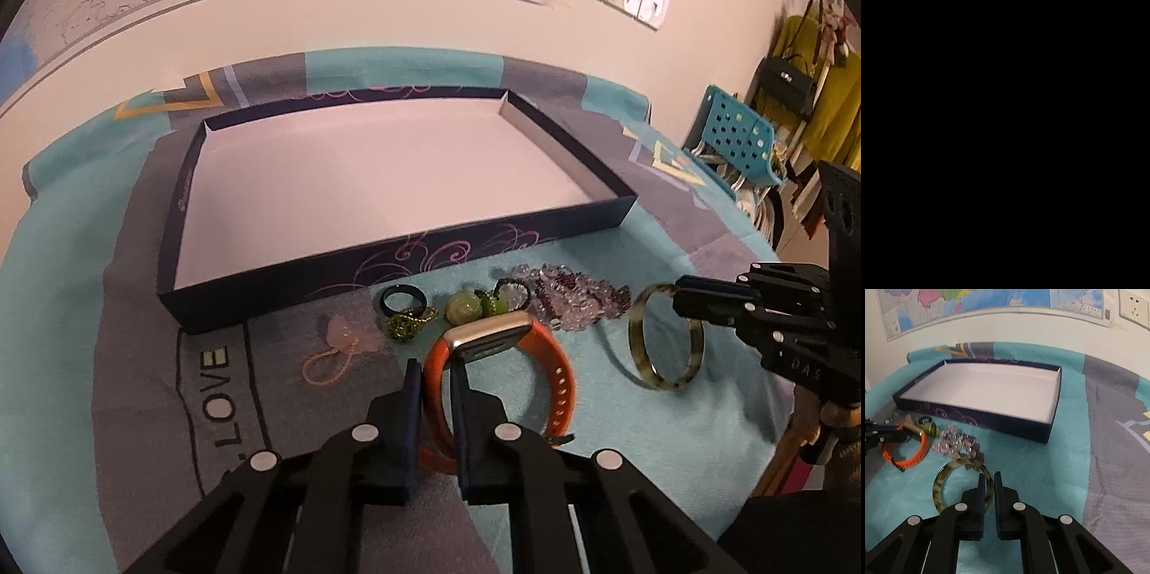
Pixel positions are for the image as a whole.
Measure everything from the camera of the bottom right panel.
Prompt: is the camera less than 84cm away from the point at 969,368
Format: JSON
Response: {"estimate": true}

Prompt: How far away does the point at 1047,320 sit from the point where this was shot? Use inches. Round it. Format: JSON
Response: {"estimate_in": 12}

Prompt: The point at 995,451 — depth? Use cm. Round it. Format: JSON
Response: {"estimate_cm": 17}

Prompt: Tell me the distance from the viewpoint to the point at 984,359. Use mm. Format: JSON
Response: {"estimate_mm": 320}

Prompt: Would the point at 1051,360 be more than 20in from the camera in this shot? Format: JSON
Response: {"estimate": false}

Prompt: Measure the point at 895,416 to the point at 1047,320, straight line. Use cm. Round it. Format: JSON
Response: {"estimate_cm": 42}

